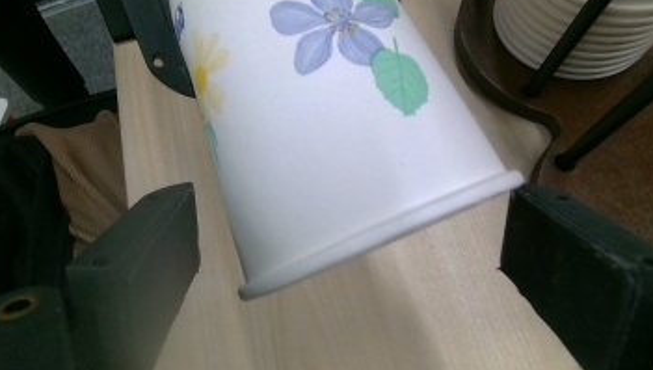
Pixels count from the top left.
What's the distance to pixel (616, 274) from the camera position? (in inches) Pixel (616, 274) sits about 2.8 inches away.
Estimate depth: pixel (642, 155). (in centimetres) About 17.8 centimetres from the camera.
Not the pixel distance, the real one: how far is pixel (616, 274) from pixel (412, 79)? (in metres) Estimated: 0.050 metres.
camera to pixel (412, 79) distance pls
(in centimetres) It's 6.3 centimetres away.
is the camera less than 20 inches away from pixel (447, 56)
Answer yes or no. yes
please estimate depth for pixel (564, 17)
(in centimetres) Looks like 16.2 centimetres.
